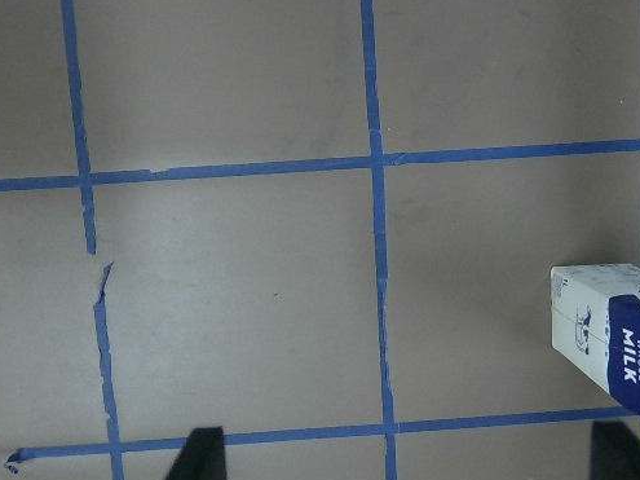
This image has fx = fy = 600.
The distance from the camera to the spot at pixel (150, 227) is 20 inches.
The depth of the spot at pixel (292, 259) is 20 inches.
Relative to the camera, the spot at pixel (199, 14) sits at a depth of 19 inches.
Measured from the camera, the spot at pixel (436, 364) is 21 inches away.
In this image, the depth of the spot at pixel (25, 214) is roughly 21 inches.
The spot at pixel (559, 215) is at a depth of 20 inches.
The z-distance from the camera to the spot at pixel (64, 220) is 21 inches.
The straight-line distance between the spot at pixel (559, 215) and the spot at pixel (199, 14) is 14 inches.
